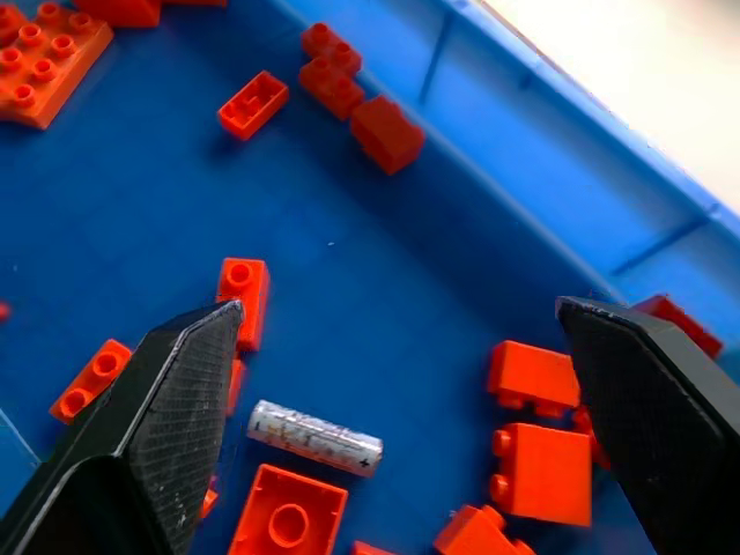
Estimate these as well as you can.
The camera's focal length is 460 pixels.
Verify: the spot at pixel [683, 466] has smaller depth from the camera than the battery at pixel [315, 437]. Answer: yes
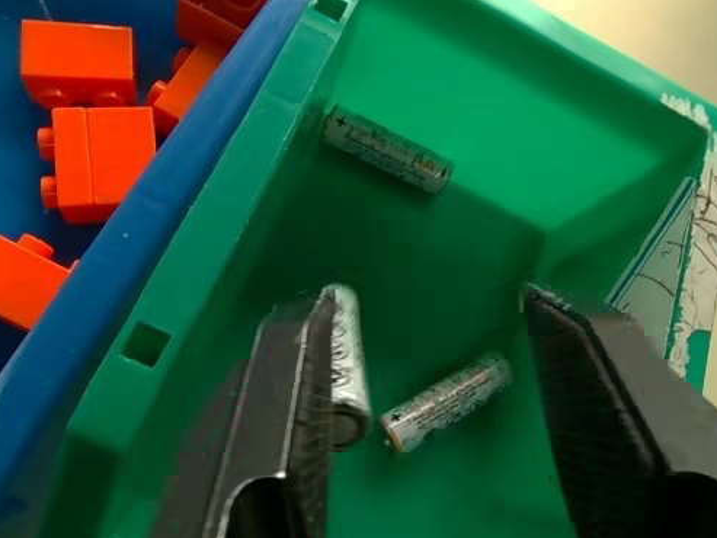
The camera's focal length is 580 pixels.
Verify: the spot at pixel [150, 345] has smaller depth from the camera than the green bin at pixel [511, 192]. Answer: yes
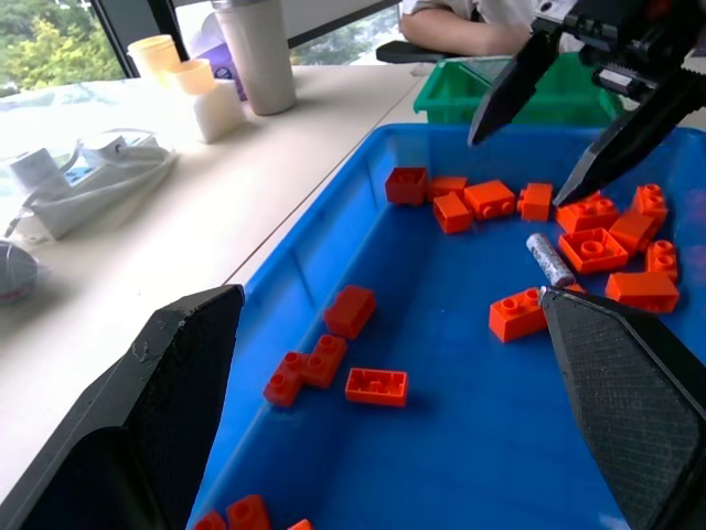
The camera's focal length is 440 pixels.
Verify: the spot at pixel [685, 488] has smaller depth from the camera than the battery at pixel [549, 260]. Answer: yes
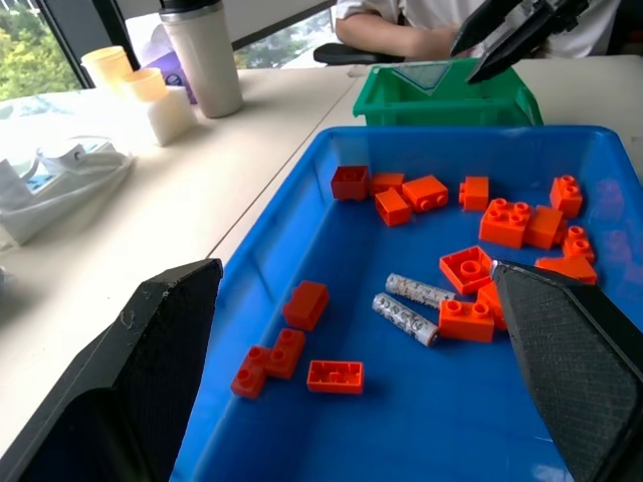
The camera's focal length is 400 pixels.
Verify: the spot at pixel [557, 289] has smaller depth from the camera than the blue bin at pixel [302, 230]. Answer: yes
